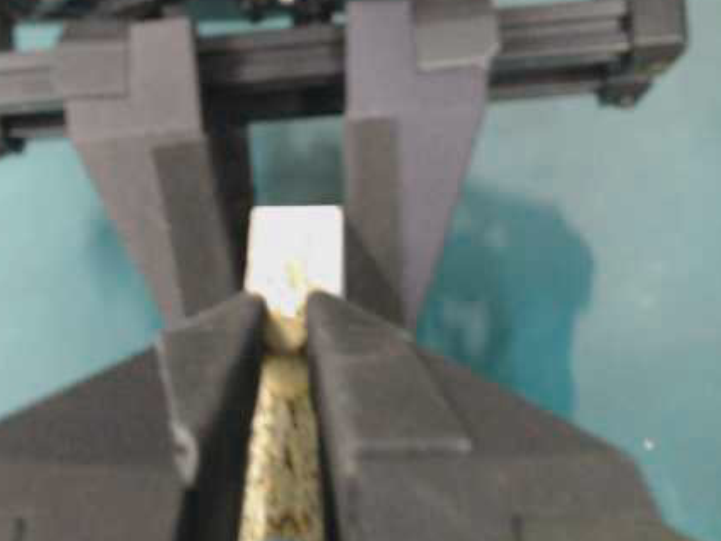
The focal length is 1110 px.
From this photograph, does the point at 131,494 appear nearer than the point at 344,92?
Yes

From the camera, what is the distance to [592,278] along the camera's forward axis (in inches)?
9.65

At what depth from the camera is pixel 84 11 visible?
22.6 centimetres

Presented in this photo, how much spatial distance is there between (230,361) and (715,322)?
0.483ft

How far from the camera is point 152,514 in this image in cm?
8.2

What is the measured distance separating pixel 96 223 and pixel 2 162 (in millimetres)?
33

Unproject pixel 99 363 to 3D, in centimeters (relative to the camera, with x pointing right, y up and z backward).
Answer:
(-5.6, -2.0, -23.5)

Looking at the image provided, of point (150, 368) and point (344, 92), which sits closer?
point (150, 368)

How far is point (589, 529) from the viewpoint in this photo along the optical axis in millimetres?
80

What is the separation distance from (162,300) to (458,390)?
0.312 feet

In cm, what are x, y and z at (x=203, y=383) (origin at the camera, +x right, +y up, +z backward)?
(-1.6, -1.2, -11.2)

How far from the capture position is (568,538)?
0.262 feet

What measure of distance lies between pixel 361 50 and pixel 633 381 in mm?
92

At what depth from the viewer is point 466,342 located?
236 mm

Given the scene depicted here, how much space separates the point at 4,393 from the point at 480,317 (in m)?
0.103

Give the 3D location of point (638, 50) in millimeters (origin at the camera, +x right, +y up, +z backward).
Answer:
(48, 38, -196)

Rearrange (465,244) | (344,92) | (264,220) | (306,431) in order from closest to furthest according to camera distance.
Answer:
(306,431) → (264,220) → (344,92) → (465,244)

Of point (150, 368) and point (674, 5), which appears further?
point (674, 5)

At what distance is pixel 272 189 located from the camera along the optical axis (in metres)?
0.263

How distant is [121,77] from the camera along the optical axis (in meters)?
0.190

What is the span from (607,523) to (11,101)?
0.506ft

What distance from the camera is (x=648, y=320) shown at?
0.782 ft

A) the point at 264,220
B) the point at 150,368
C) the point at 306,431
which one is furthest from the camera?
the point at 264,220
